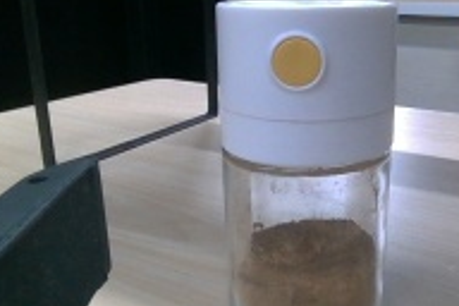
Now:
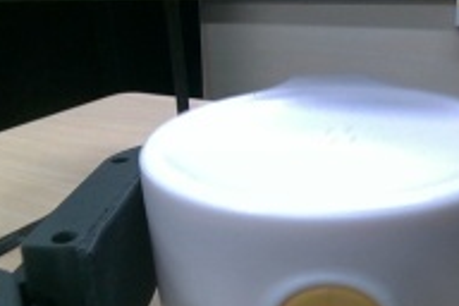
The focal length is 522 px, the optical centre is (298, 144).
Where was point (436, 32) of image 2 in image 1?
[446, 51]
